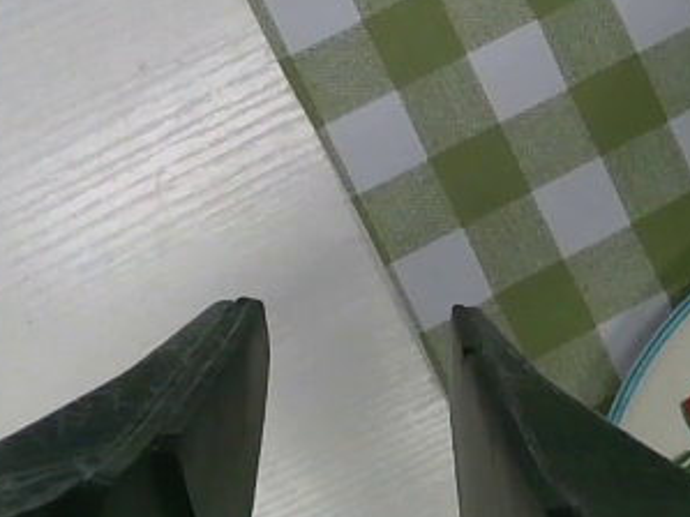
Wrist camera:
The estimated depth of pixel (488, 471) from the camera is 9.4 centimetres.
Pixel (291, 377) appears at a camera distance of 28.8 centimetres.
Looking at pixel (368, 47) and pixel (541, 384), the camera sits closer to pixel (541, 384).
